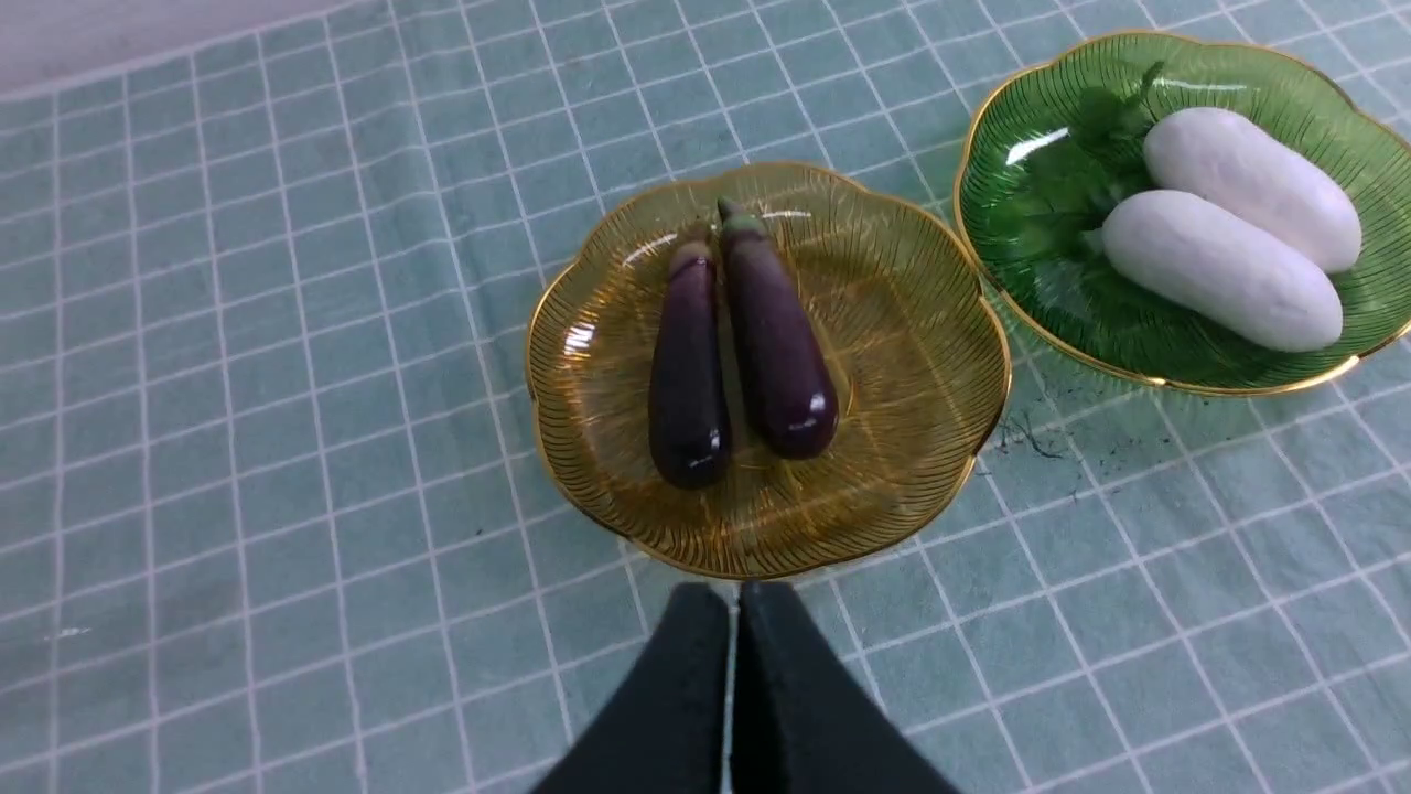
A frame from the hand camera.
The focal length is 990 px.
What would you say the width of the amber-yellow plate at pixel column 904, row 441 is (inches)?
9.7 inches or so.
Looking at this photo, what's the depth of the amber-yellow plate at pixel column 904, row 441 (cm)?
The depth is 52.0 centimetres.
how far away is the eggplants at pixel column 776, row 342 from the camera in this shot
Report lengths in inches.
Somewhere near 19.8 inches.
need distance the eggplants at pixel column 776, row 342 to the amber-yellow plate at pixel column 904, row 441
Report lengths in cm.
Close to 8.6 centimetres.
